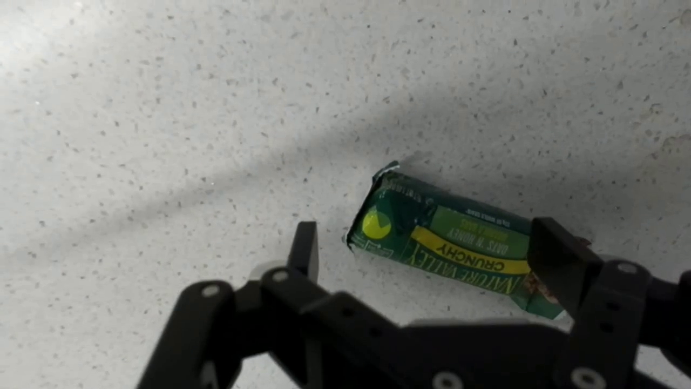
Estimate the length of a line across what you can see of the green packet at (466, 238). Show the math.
Physical span ≈ 4.0 cm
Opposite edges: (452, 278), (479, 202)
Span in pixels = sqrt((479 - 452)^2 + (278 - 202)^2) = 81 px
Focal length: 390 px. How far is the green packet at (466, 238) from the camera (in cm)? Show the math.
Distance from the camera = focal length * physical span / span in pixels = 390 * 4.0 / 81 = 19.3 cm
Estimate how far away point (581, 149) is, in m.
0.20
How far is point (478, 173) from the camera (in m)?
0.20
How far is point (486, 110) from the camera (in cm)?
19.4
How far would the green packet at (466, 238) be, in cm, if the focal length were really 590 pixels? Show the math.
Distance from the camera = focal length * physical span / span in pixels = 590 * 4.0 / 81 = 29.1 cm
